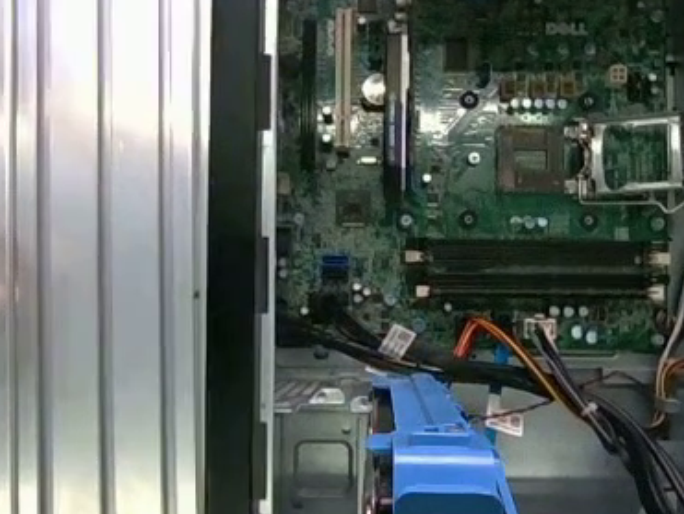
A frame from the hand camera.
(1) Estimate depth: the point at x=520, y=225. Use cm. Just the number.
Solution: 44.7
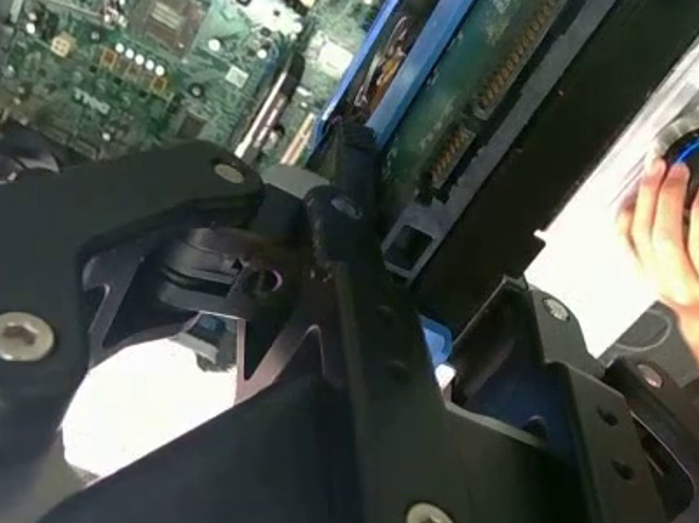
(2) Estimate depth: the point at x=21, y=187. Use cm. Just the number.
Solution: 8.4
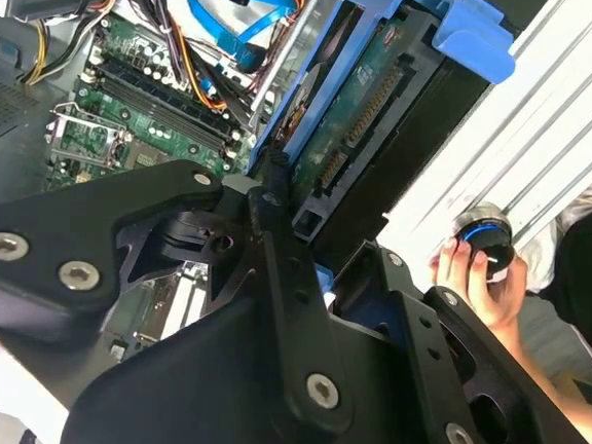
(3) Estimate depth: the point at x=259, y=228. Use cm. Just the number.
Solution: 9.9
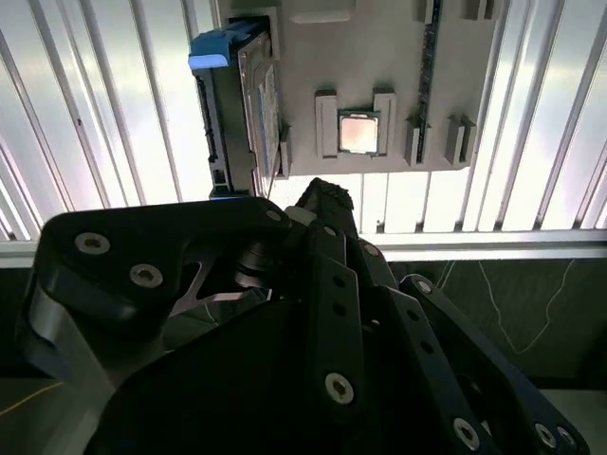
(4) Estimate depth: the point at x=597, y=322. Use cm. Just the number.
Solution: 152.3
